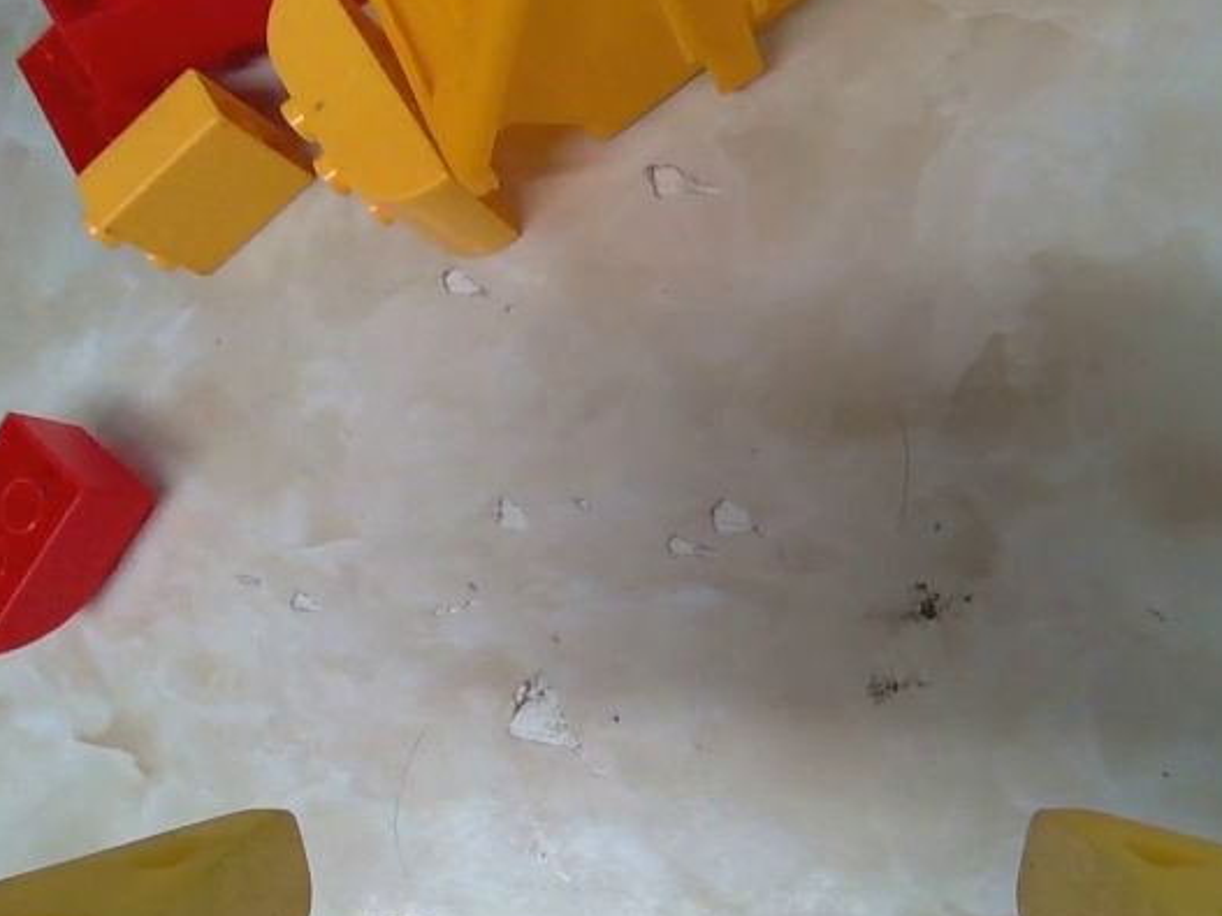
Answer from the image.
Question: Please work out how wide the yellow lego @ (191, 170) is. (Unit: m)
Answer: About 0.041 m.

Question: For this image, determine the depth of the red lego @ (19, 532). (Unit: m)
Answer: About 0.207 m.

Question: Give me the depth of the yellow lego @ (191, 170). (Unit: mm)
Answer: About 196 mm.

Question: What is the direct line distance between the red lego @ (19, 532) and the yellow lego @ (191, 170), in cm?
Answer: About 9.1 cm.

